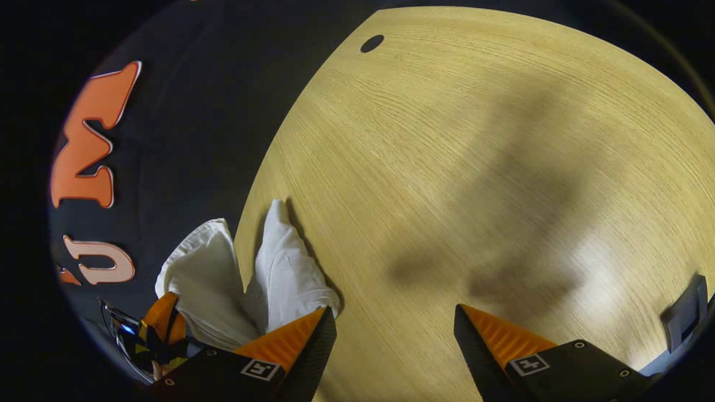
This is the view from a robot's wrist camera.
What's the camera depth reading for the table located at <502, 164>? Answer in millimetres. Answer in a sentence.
The table located at <502, 164> is at a depth of 166 millimeters.
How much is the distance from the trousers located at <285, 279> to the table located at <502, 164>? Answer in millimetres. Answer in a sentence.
Going straight from the trousers located at <285, 279> to the table located at <502, 164> covers 305 millimeters.
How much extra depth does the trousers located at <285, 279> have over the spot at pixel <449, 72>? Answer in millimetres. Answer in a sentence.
The distance from the camera to the trousers located at <285, 279> exceeds that to the spot at pixel <449, 72> by 76 millimeters.
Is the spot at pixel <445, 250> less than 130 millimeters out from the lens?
No
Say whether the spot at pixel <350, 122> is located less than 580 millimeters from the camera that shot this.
Yes
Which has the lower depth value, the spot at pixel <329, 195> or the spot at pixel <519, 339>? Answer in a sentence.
Of the spot at pixel <329, 195> and the spot at pixel <519, 339>, the lower depth value goes to the spot at pixel <519, 339>.
